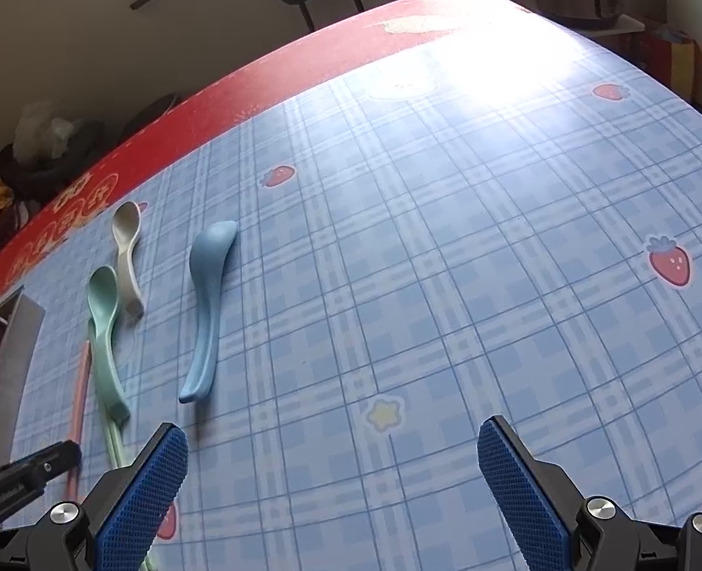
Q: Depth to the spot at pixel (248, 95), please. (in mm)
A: Approx. 443 mm
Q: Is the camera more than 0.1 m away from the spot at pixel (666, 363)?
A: Yes
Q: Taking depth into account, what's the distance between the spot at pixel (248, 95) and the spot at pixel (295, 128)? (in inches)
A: Approx. 6.0 in
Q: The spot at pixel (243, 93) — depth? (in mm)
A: Approx. 453 mm
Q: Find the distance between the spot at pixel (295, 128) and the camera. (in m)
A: Approx. 0.344 m
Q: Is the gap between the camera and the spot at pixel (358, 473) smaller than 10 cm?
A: No
